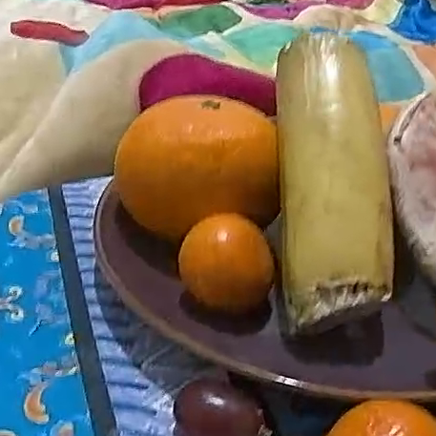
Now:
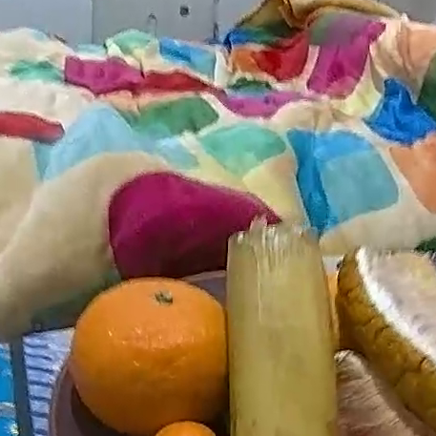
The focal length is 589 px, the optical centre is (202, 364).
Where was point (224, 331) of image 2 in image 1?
[274, 126]
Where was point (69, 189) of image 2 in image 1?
[98, 74]
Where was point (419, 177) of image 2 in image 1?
out of view
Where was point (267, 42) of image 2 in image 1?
out of view
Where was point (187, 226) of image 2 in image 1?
hidden
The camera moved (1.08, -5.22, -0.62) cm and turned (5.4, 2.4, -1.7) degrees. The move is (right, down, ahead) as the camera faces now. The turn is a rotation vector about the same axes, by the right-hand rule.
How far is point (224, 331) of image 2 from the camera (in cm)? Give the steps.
Same point in image 1: (274, 126)
Lens distortion: too large to triangulate
Estimated depth: about 21.5 cm
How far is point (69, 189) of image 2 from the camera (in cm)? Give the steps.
Same point in image 1: (98, 74)
Lens distortion: too large to triangulate
Estimated depth: about 42.6 cm
